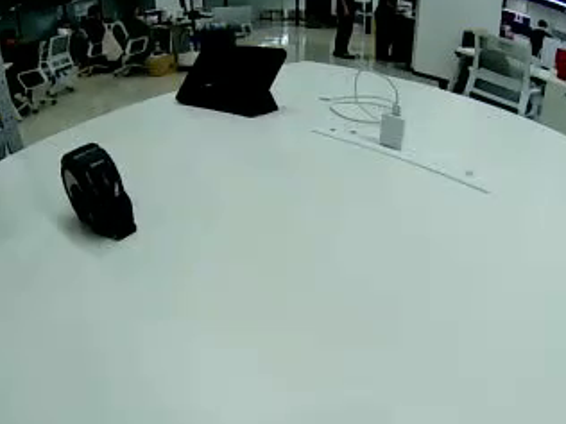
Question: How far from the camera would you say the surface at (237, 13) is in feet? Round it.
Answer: It's 18 ft away.

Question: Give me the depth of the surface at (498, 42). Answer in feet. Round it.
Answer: Its depth is about 8 ft.

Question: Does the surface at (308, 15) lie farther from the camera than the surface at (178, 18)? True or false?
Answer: True

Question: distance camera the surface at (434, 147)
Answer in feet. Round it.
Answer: About 2 ft.

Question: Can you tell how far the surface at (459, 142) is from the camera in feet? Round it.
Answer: Estimated at 2 ft.

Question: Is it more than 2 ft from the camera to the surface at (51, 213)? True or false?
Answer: False

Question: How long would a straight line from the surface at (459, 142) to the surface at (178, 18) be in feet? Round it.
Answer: Best guess: 18 ft.

